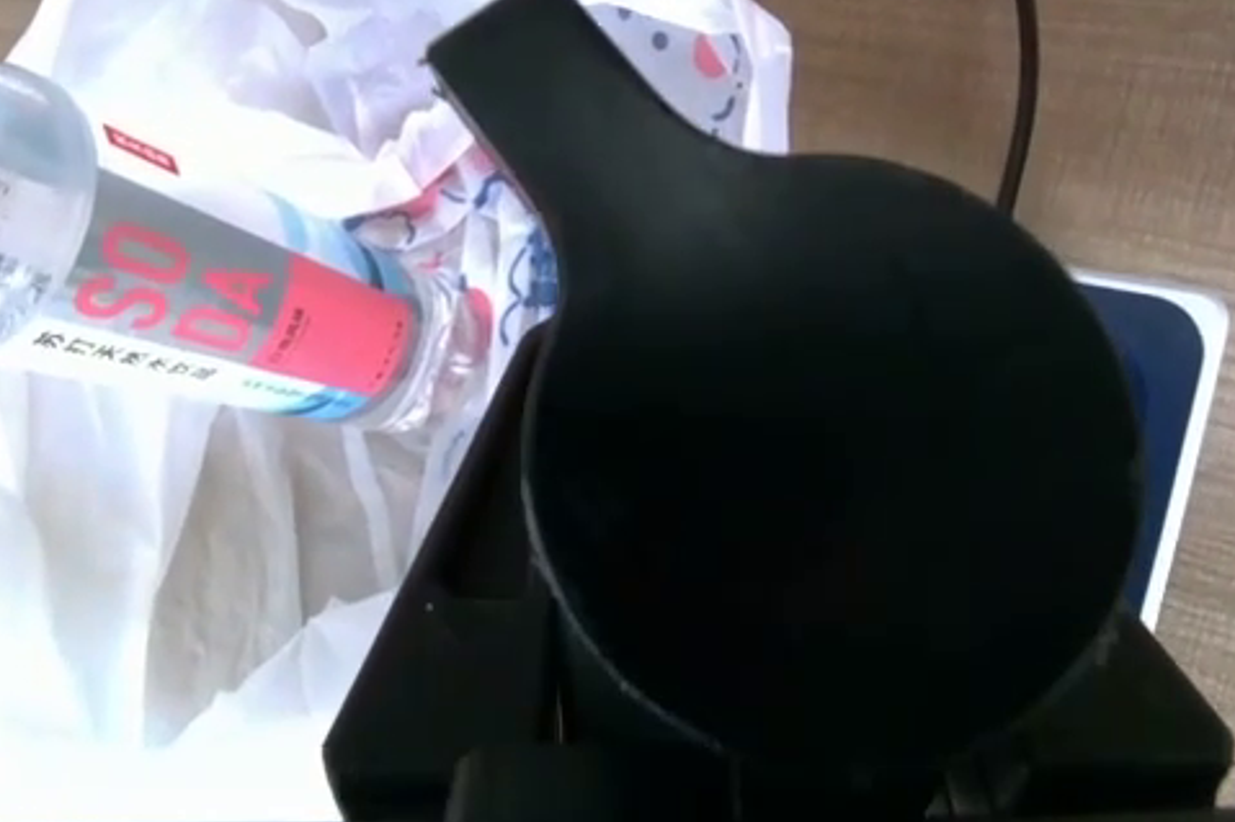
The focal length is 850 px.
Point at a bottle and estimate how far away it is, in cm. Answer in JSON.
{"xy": [29, 243], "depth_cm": 15.3}
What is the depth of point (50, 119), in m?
0.155
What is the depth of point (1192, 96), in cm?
23.5
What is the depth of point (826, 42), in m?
0.274
